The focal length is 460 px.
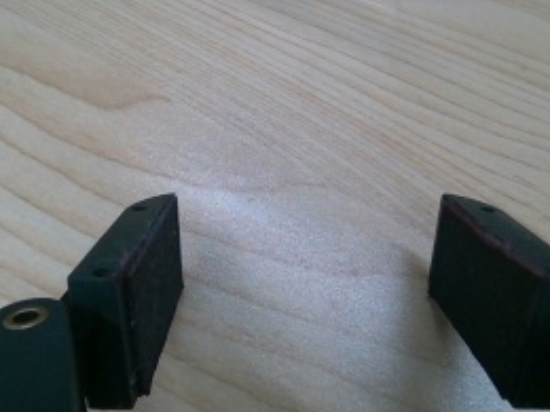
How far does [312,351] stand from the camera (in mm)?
102

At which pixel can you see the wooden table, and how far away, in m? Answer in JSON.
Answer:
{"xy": [299, 98], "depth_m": 0.138}

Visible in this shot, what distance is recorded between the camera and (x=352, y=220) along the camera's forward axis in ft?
0.388

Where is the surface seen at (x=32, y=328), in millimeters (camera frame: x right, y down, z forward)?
(-32, 16, 60)

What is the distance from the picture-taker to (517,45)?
0.490 ft

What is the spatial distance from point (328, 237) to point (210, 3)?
9.5cm

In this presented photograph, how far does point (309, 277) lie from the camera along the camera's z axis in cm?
11.1

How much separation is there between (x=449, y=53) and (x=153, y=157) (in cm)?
9.8

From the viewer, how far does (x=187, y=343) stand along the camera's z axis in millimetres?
103

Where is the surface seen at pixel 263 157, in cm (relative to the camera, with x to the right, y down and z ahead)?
(-0.3, -1.3, 12.7)

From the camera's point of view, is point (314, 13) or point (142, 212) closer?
point (142, 212)

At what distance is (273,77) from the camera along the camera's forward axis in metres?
0.142

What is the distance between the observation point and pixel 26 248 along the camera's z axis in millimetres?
113

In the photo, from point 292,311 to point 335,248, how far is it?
0.019 m

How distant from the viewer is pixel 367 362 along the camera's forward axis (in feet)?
0.332

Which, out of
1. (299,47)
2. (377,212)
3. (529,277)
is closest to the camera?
(529,277)

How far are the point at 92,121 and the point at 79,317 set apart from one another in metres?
0.083

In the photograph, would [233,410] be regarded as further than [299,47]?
No
